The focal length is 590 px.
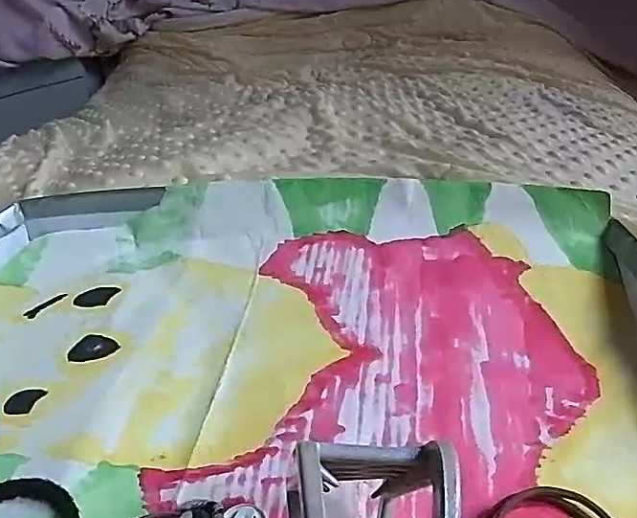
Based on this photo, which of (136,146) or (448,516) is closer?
(448,516)

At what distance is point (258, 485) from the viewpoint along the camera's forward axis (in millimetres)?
168

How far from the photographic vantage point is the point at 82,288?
0.284 meters

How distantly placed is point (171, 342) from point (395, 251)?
0.393 ft

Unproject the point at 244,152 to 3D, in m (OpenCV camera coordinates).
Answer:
(-0.054, -0.084, 0.454)

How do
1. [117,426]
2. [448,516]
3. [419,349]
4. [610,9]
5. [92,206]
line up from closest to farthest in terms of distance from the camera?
[448,516]
[117,426]
[419,349]
[92,206]
[610,9]

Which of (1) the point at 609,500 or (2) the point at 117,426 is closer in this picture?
(1) the point at 609,500

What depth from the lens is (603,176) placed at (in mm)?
406

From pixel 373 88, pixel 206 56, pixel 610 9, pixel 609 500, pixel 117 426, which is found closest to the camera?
pixel 609 500

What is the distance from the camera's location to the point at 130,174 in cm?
40.5

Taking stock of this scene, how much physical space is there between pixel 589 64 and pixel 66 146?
812mm

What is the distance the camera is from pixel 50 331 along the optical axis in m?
0.249

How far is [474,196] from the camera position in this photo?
0.300 m

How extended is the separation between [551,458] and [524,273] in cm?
11.7

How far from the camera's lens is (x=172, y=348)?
0.236 m

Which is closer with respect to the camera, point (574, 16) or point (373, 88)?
point (373, 88)

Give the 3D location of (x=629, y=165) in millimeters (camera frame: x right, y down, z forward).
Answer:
(256, -91, 432)

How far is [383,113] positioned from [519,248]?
30.9cm

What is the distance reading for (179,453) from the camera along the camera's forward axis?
18.2cm

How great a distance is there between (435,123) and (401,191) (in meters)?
0.266

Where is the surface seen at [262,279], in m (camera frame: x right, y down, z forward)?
(-0.027, 0.010, 0.284)

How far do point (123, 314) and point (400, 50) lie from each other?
2.441ft

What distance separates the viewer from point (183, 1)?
108.2 cm
